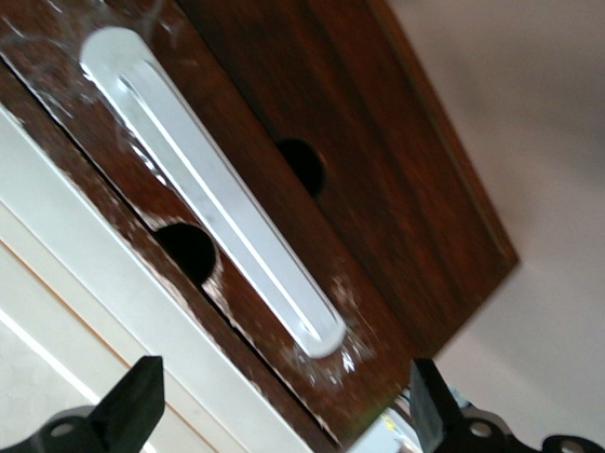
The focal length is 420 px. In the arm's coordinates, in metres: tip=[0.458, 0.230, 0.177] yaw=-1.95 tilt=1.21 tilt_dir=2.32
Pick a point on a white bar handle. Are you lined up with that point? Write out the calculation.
White bar handle: pixel (211, 192)
Spot straight below the gripper: (569, 77)
Gap right in the image: about -0.086 m
Gap up in the image: about -0.029 m
Image right, in the arm's axes = (cos(yaw), sin(yaw)) = (cos(-1.95), sin(-1.95)) = (-0.370, -0.929)
Image up, in the arm's axes = (-sin(yaw), cos(yaw)) = (0.929, -0.370)
Move = gap right * image right + gap up * image up = -0.086 * (-0.370, -0.929) + (-0.029) * (0.929, -0.370) = (0.005, 0.091) m
Target = tip + move = (0.458, 0.230) + (0.005, 0.091) = (0.463, 0.321) m
Distance to move = sqrt(0.005^2 + 0.091^2) = 0.091 m
Lined up (within 0.02 m)? 0.091 >= 0.02, so no
